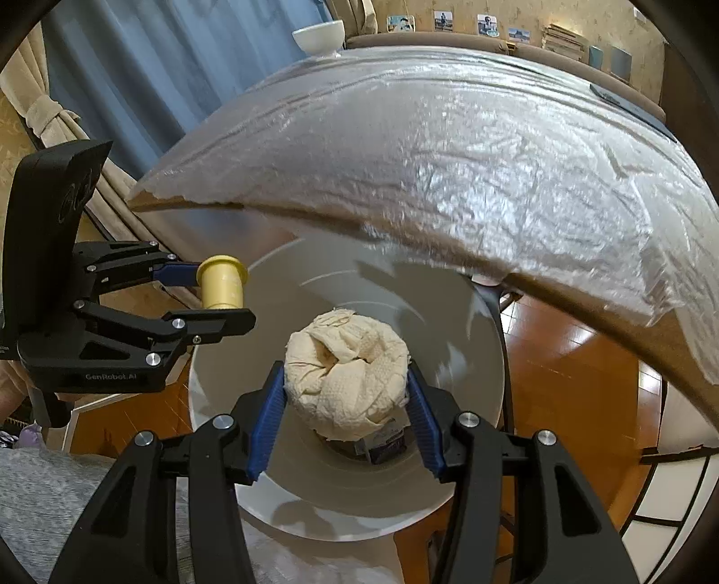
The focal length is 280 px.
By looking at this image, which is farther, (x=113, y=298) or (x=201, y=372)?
(x=113, y=298)

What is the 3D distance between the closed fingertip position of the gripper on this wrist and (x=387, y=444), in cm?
25.2

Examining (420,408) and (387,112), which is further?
(387,112)

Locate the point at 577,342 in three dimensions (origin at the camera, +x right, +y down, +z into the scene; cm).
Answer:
(86.9, 15.4, 76.5)

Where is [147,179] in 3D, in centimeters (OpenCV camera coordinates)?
(-24.3, -15.0, 24.9)

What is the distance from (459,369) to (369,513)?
0.439 ft

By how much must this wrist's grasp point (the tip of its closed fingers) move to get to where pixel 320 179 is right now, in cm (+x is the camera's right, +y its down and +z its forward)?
(-1.6, -10.6, 1.7)

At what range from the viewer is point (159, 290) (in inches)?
35.18

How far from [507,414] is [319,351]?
800 mm

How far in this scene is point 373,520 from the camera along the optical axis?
15.4 cm

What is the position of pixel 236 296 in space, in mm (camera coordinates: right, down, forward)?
(-66, -3, 159)

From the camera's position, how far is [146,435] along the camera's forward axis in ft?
0.200

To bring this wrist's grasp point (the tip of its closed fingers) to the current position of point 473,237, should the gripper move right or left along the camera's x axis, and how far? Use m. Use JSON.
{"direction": "right", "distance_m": 0.051}

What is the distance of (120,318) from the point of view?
0.103 m

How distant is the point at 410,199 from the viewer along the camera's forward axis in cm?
12.2

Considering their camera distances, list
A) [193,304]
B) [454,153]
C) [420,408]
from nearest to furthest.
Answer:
1. [420,408]
2. [454,153]
3. [193,304]

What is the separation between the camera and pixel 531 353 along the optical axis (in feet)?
2.702

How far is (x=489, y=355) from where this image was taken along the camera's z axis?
0.179 meters

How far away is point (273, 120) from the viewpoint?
8.50 inches

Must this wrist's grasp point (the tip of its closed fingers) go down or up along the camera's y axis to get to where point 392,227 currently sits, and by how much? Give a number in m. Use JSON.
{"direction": "up", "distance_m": 0.069}

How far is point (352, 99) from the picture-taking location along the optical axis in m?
0.200

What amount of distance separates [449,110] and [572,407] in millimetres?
1021

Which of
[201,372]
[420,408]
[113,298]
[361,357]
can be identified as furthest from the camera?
[113,298]

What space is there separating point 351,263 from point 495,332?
151 mm

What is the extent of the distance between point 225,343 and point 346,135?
8.97 inches

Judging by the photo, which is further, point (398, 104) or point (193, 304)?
point (193, 304)

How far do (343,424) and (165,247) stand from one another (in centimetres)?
85.1
